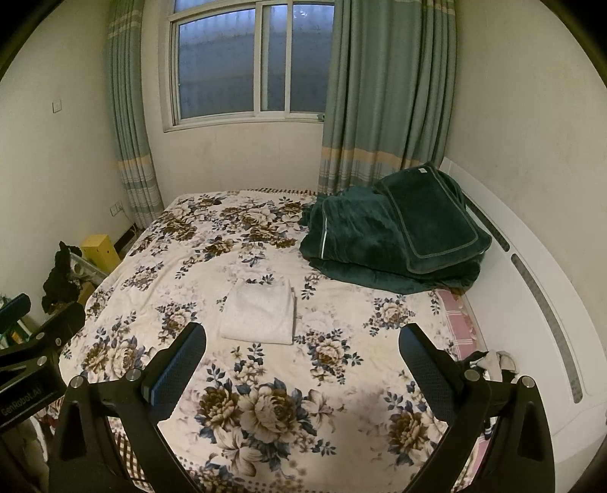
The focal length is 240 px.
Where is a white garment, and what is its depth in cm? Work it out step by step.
Location: (258, 312)
Edge pixels: (223, 307), (294, 312)
Span in pixels = √((294 − 223)² + (312 − 307)²) = 71 px
True span ≈ 21.4 cm
Depth = focal length × true span / span in pixels = 240 × 21.4 / 71 = 72.3 cm
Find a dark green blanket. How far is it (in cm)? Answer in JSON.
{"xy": [405, 235], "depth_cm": 76.6}
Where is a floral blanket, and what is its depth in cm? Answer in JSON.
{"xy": [329, 411], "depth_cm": 48.0}
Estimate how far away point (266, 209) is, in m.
1.191
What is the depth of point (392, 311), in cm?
72.2
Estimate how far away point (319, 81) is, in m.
1.140
